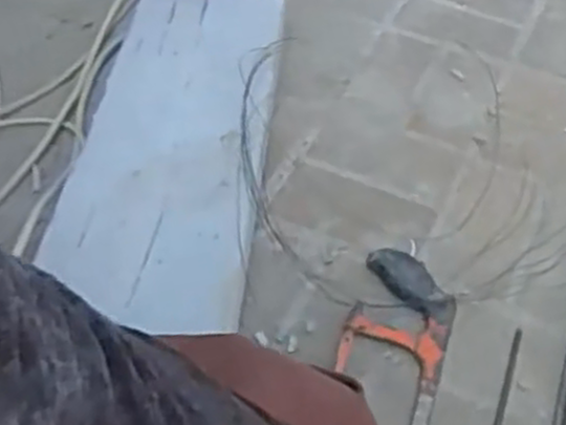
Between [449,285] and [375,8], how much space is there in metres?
0.532

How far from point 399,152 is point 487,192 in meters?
0.130

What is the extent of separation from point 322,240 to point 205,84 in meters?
0.245

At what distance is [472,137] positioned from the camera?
1020 millimetres

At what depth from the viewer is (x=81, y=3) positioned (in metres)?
1.200

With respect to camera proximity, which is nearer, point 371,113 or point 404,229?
point 404,229

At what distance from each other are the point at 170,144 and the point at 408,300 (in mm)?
320

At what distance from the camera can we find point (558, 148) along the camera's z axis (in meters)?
1.006

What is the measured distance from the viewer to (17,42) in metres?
1.183

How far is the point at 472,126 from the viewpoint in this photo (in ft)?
3.380

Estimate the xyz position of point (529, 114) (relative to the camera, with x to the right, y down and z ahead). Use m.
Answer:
(0.349, -0.136, 1.044)

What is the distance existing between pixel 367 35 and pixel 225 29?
0.780ft

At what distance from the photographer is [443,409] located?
77.9cm

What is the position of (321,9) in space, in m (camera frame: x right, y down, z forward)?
(0.059, -0.318, 1.188)

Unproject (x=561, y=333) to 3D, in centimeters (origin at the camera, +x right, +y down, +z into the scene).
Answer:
(30.4, 13.3, 82.5)

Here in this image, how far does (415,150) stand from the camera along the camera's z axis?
3.321 feet

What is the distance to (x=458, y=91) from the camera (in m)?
1.070

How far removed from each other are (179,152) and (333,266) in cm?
21.5

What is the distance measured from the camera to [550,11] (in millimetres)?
1195
